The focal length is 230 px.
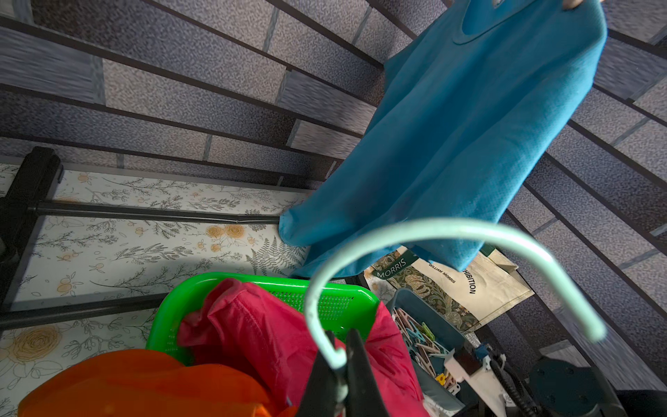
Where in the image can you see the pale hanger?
(433, 227)

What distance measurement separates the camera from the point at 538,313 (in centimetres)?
65.9

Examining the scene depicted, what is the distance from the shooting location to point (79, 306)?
30.3 centimetres

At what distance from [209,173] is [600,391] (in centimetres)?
74.0

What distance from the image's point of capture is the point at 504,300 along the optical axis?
57.7 cm

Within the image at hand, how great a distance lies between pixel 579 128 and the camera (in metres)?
0.613

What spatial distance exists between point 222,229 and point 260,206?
12.0cm

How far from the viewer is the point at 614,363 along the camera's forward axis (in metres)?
0.548

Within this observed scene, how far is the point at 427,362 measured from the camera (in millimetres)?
540

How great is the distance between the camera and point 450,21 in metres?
0.373

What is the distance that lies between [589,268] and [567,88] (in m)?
0.693

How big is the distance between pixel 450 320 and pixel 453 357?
1.103ft

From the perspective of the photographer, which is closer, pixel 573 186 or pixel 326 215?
pixel 326 215

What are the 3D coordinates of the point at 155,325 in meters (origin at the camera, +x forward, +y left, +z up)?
(0.272, 0.211, -0.129)

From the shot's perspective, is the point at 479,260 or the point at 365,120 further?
the point at 365,120

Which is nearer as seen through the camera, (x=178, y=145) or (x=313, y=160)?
(x=178, y=145)

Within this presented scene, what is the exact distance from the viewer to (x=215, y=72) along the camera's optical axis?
446 millimetres

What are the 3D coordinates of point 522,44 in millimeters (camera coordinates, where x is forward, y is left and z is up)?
(205, -162, 133)
